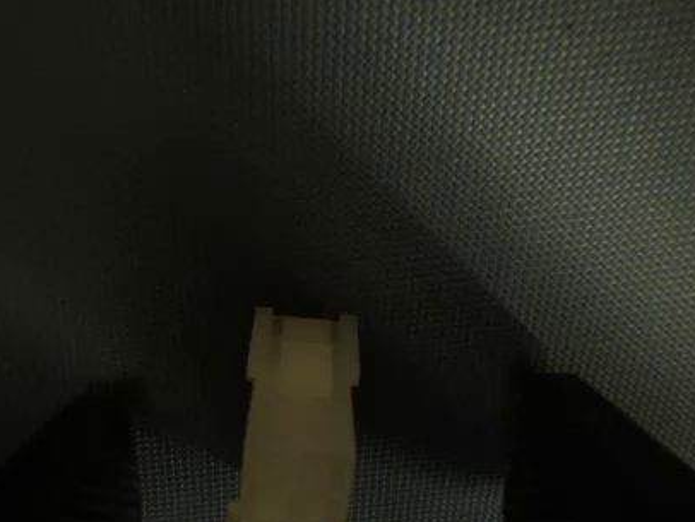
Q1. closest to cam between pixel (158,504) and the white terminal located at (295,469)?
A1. The white terminal located at (295,469).

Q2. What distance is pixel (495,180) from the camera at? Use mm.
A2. Approximately 119 mm.

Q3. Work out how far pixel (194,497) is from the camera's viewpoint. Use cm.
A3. It's roughly 13.6 cm from the lens.

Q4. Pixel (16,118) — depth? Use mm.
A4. Around 114 mm.

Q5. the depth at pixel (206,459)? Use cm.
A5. 13.4 cm or so.

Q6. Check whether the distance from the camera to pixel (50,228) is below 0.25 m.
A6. Yep.

